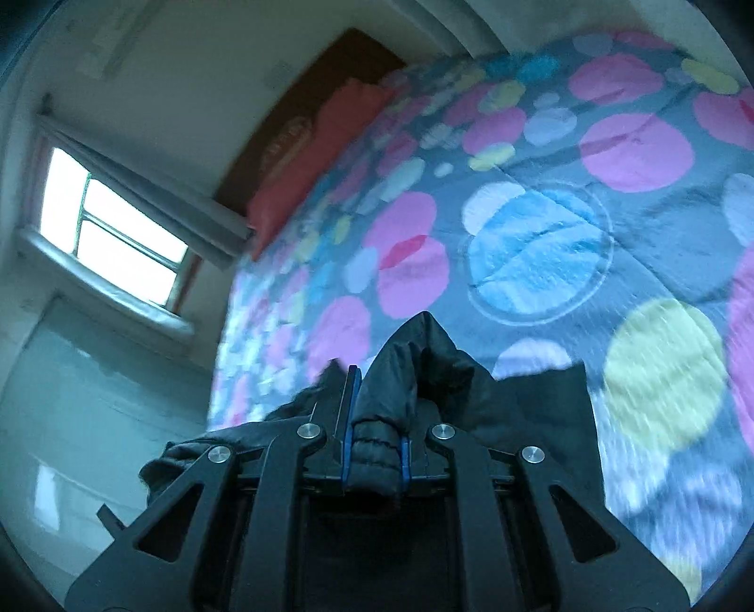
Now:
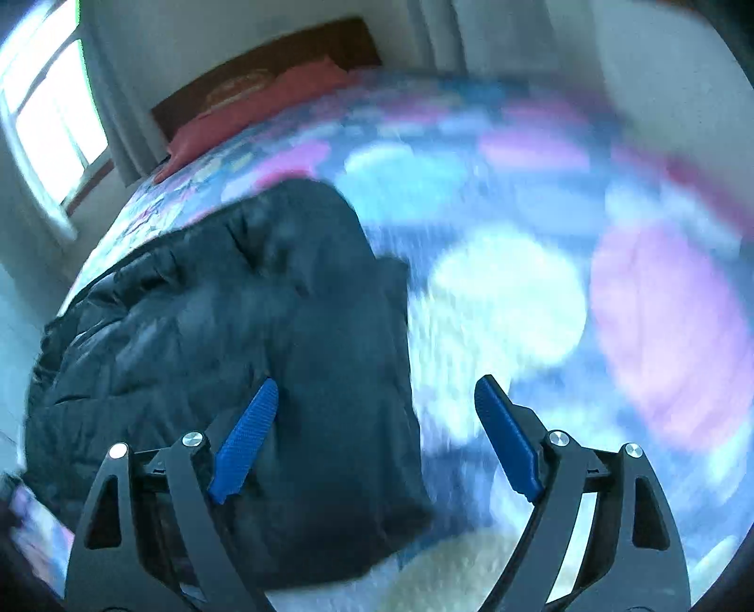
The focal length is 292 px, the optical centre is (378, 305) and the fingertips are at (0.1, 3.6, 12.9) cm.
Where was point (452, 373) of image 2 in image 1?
[630, 455]
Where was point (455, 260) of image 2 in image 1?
[622, 342]
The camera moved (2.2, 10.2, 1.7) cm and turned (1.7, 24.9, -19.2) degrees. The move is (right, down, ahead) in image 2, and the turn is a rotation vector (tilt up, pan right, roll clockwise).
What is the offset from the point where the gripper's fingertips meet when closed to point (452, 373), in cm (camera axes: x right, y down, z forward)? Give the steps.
In image 1: (630, 455)
Lens distortion: too large to triangulate
Estimated depth ≈ 13.9 cm
Right of the camera ≈ 3.7 cm
Down from the camera ≈ 3.4 cm
From the fingertips = (right, down, depth) - fingertips = (3.7, 3.4, 13.9) - (0.1, 3.6, 12.9) = (3.6, -0.2, 1.0) cm
Would closing now pinch that exact spot? maybe
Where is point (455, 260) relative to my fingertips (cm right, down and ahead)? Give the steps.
In image 1: (622, 342)
Lens distortion: too large to triangulate
Estimated depth ≈ 18.1 cm
Right of the camera ≈ 5.0 cm
Down from the camera ≈ -2.9 cm
From the fingertips = (right, down, depth) - fingertips = (5.0, -2.9, 18.1) - (0.1, 3.6, 12.9) = (4.9, -6.5, 5.2) cm
Would closing now pinch that exact spot? no
